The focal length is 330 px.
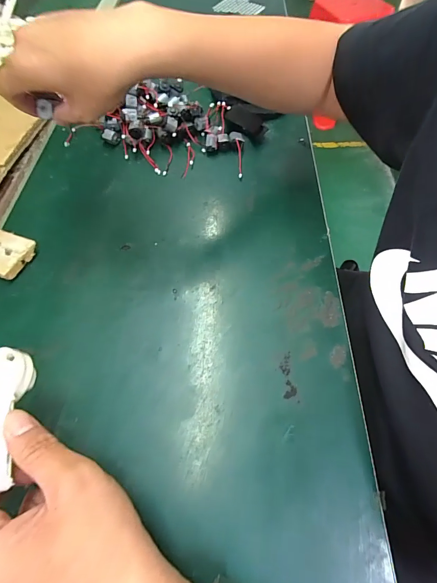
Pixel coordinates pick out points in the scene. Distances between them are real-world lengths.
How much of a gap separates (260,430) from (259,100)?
1.087 ft

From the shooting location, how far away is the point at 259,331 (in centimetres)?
34.3

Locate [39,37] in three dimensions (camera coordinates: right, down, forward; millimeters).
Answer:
(-142, -206, 258)

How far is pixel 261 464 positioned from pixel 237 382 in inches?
2.67

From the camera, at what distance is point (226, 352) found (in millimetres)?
335

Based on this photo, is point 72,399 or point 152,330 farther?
point 152,330

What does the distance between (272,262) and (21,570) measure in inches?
11.84

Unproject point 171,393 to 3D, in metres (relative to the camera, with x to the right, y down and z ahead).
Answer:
(-0.039, 0.089, 0.321)

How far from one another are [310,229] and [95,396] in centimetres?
29.4

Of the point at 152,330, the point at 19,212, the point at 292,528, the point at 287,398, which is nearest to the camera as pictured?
the point at 292,528

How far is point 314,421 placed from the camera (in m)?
0.30

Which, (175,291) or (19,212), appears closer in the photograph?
(175,291)

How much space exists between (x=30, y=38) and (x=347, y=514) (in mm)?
455

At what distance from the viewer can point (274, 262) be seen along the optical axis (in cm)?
38.1

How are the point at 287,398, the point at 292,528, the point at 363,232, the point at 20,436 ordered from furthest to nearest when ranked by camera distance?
the point at 363,232 → the point at 287,398 → the point at 292,528 → the point at 20,436

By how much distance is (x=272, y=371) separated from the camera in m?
0.32

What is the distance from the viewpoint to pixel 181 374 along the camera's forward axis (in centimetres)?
32.9

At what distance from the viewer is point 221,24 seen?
272 mm

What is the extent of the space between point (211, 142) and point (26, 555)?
440 mm

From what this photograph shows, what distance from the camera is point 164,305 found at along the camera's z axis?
1.187 ft

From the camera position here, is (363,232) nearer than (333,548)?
No

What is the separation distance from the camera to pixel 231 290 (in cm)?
36.7

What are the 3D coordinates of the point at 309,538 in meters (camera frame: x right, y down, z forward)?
(0.072, 0.182, 0.266)
